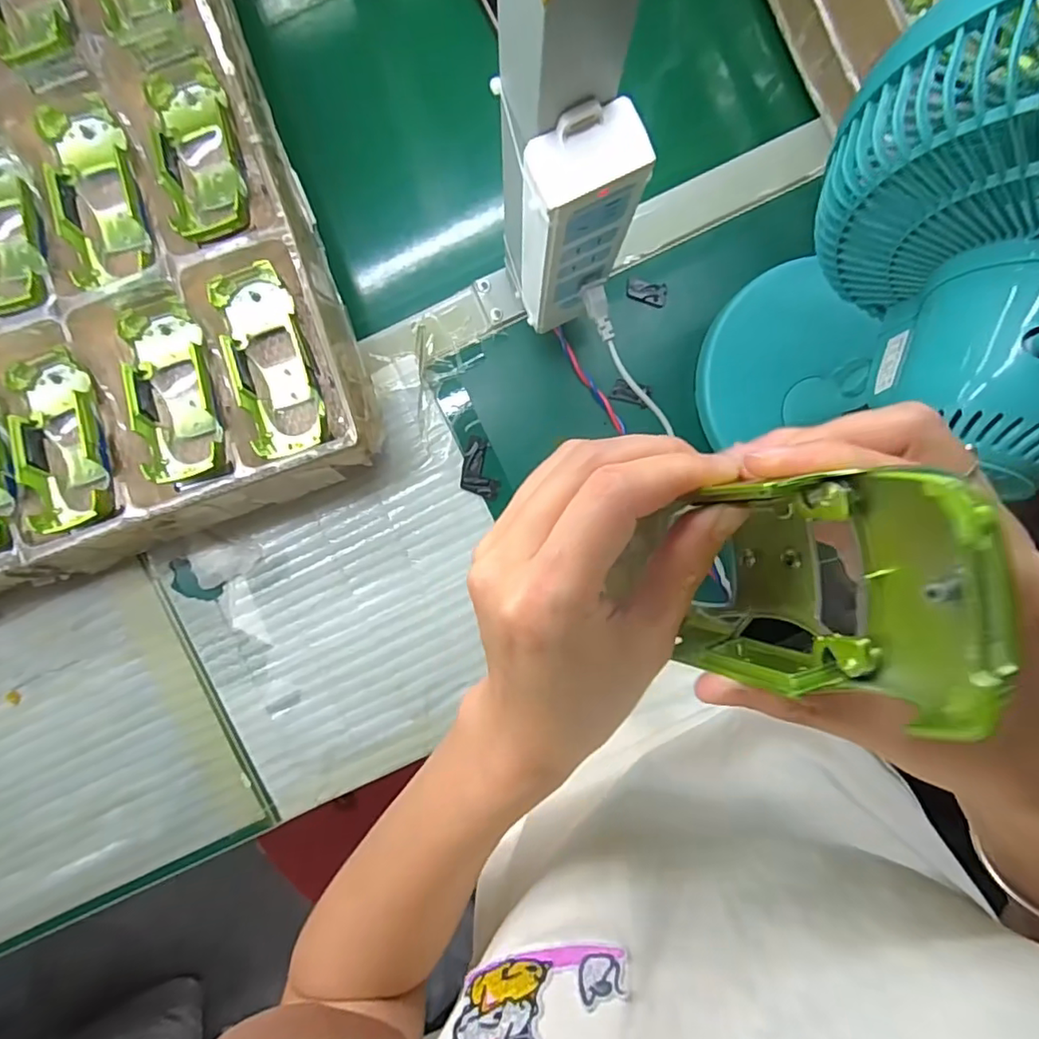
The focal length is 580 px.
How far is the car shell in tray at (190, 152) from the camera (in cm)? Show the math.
Opposite edges: (173, 69), (216, 241)
Actual size: about 12.8 cm
Apparent size = sqrt((216 - 173)^2 + (241 - 69)^2) = 177 px
Distance from the camera = focal length * actual size / apparent size = 580 * 12.8 / 177 = 41.9 cm
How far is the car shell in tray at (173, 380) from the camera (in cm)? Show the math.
Opposite edges: (149, 304), (188, 484)
Actual size: about 13.3 cm
Apparent size = sqrt((188 - 149)^2 + (484 - 304)^2) = 184 px
Distance from the camera = focal length * actual size / apparent size = 580 * 13.3 / 184 = 41.9 cm
